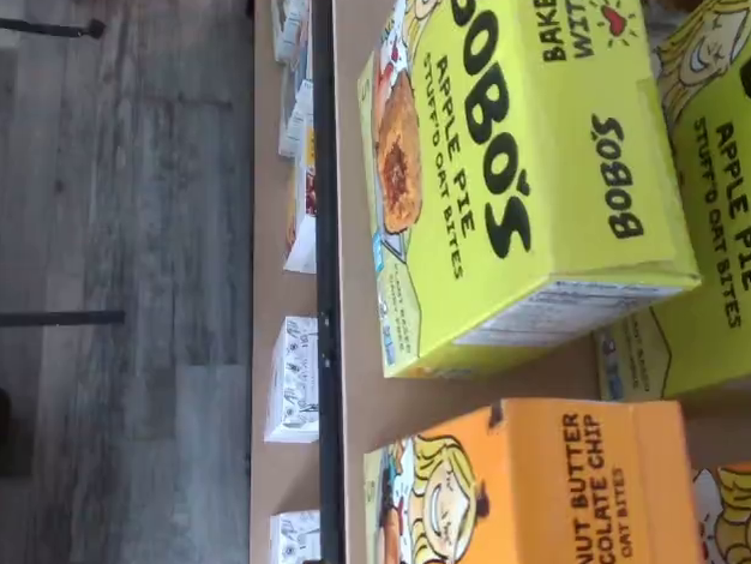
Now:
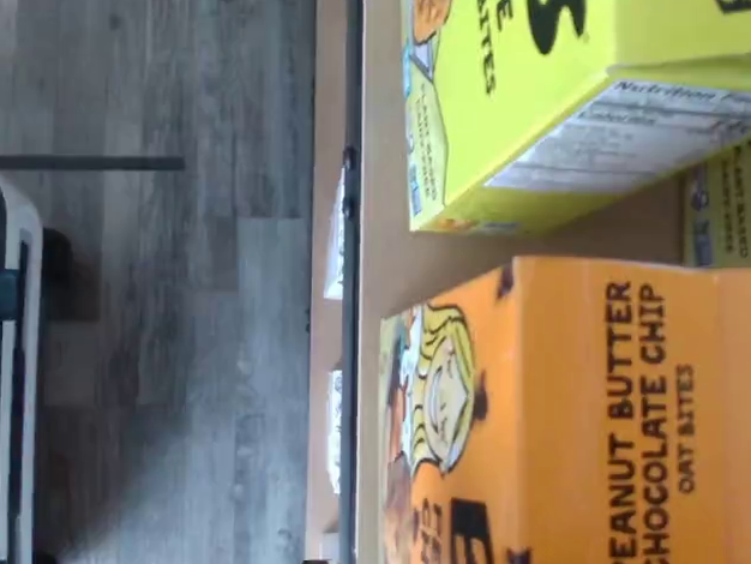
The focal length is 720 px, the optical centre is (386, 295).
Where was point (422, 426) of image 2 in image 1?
[424, 535]
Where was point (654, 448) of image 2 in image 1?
[603, 527]
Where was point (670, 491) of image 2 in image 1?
[616, 556]
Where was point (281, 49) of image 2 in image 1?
[220, 210]
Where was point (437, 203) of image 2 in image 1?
[411, 355]
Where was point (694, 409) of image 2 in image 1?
[625, 499]
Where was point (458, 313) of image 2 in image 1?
[454, 441]
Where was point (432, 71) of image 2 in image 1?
[404, 255]
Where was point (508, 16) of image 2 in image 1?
[470, 228]
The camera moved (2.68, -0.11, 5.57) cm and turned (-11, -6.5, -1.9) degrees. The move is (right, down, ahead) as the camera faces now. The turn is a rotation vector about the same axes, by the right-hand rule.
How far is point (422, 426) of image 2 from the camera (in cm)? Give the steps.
Match in image 1: (424, 535)
Lens distortion: small
Without the rotation = (424, 535) rotated by (11, 6.5, 1.9) degrees = (498, 393)
Parallax in x = 498 - 422 = 76 px
Pixels from centre = 498 - 386 = 112 px
Depth = (focal length * move right - pixels from centre * move ahead) / parallax = (720 * 2.68 - 112 * 5.57) / 76 = (1929.6 - 623.84) / 76 = 1305.76 / 76 = 17.2 cm
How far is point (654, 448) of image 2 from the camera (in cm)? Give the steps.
Match in image 1: (603, 527)
Lens distortion: small
Without the rotation = (603, 527) rotated by (11, 6.5, 1.9) degrees = (678, 396)
Parallax in y = 396 - 448 = -52 px
Pixels from centre = 396 - 295 = 101 px
Depth = (focal length * move down - pixels from centre * move ahead) / parallax = (720 * (-0.11) - 101 * 5.57) / (-52) = (-79.2 - 562.57) / (-52) = -641.77 / (-52) = 12.3 cm
